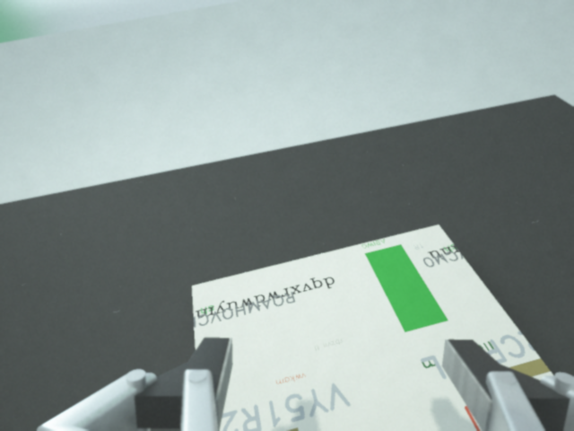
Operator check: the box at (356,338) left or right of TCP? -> Going by the photo, right.
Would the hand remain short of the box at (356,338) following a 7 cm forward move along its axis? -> Yes
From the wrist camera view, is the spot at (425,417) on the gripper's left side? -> No
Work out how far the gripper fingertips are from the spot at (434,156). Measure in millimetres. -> Around 371 mm to the spot at (434,156).
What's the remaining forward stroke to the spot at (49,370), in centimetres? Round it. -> 16 cm from the fingertips.
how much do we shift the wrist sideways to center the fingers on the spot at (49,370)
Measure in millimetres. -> It's 194 mm to the left.
